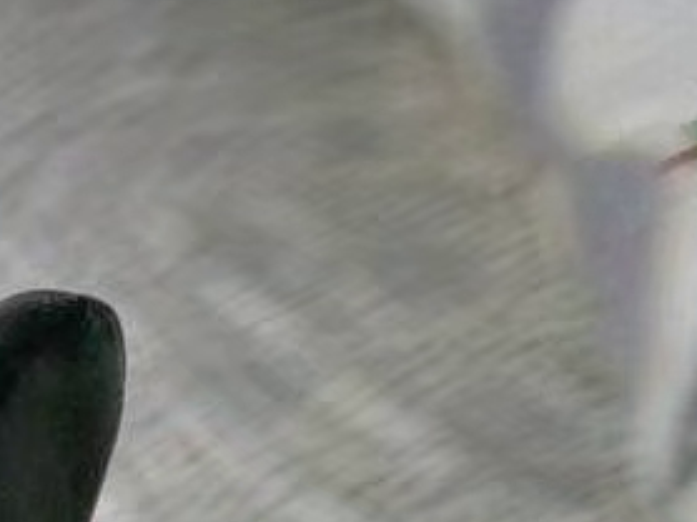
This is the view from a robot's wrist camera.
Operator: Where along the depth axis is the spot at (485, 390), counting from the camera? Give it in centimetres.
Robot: 56.3cm
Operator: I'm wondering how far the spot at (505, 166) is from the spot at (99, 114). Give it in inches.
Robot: 15.1in
